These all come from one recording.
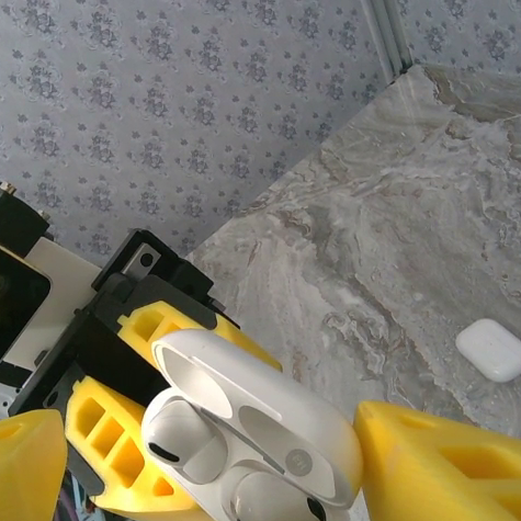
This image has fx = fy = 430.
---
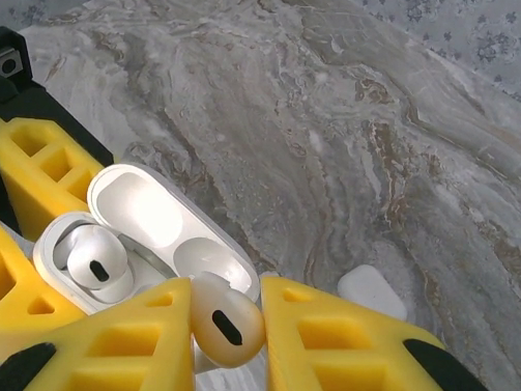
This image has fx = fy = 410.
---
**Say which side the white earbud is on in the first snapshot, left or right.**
left

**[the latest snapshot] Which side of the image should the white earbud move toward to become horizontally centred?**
right

